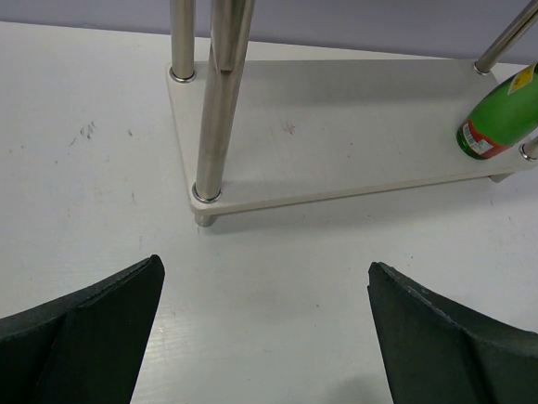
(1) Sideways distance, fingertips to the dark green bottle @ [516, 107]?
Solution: I'd say 27.2 cm right.
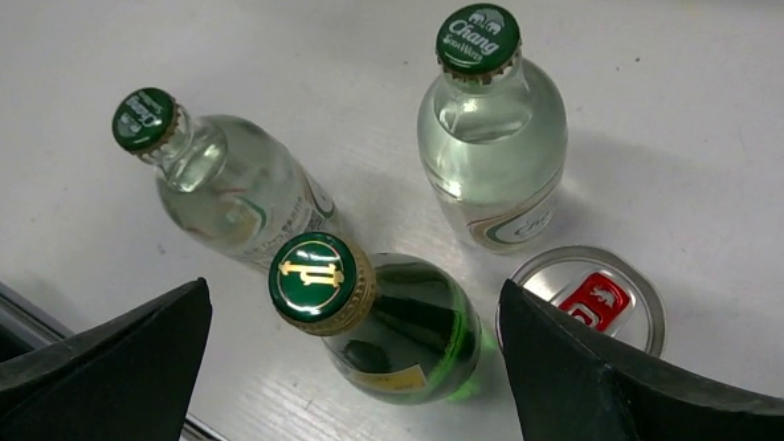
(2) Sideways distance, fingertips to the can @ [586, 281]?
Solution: I'd say 7.5 cm right.
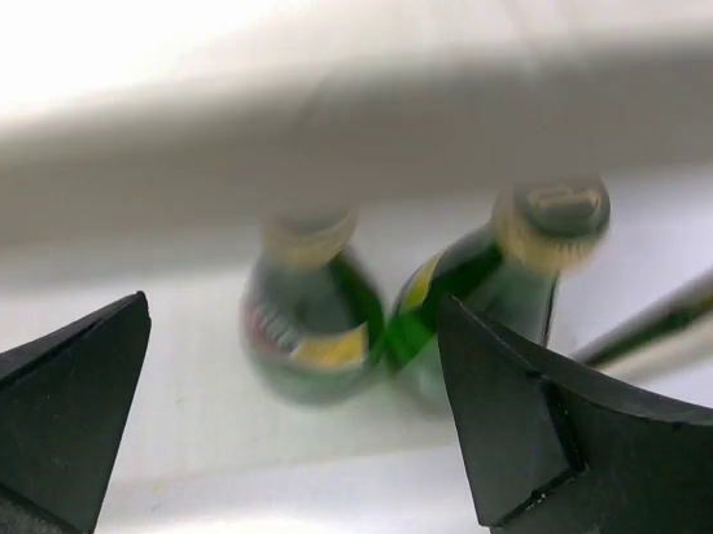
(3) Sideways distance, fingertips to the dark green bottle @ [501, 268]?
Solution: I'd say 6.5 cm right.
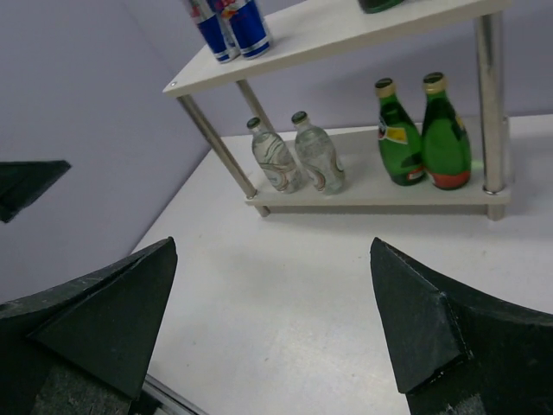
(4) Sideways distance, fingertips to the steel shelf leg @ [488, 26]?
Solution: I'd say 20.9 cm right.
